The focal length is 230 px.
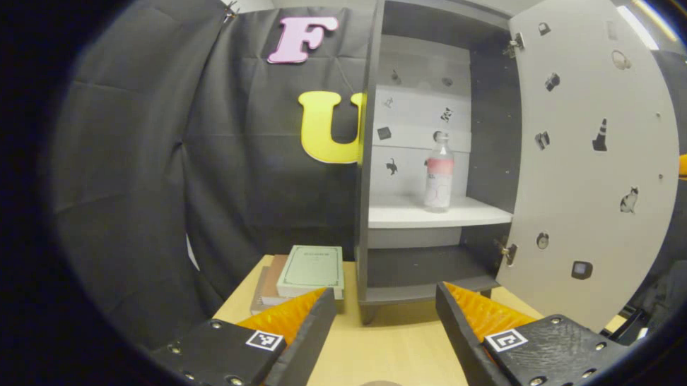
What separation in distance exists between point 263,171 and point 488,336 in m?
0.886

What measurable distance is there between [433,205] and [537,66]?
1.522 feet

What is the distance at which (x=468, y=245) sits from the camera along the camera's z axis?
2.142 ft

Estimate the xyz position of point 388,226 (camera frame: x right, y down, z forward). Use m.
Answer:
(0.086, 0.075, 0.432)

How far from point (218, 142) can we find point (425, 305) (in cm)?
100.8

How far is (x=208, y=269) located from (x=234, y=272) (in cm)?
14.0

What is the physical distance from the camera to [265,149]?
2.766 feet

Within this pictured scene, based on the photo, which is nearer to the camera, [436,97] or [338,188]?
[436,97]

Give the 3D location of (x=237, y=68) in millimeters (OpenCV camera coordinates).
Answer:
(-522, -618, 800)

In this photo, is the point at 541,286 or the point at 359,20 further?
the point at 359,20

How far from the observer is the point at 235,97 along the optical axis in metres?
0.810

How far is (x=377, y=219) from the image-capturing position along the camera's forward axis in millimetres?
444

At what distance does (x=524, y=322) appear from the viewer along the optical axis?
0.229 ft

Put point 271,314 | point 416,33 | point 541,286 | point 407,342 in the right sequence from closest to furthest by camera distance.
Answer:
1. point 271,314
2. point 541,286
3. point 407,342
4. point 416,33

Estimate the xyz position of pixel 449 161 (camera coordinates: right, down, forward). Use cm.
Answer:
(24.6, -8.3, 47.7)

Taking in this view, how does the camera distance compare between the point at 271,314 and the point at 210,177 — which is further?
the point at 210,177

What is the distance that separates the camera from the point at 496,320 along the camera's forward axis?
81mm

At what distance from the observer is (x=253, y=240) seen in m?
0.894

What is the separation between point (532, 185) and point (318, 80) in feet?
2.905

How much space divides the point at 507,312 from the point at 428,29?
30.75 inches

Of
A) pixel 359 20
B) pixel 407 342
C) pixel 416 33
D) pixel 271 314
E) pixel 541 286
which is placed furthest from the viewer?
pixel 359 20

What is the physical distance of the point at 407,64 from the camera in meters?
0.634

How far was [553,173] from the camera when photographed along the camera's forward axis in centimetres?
29.3
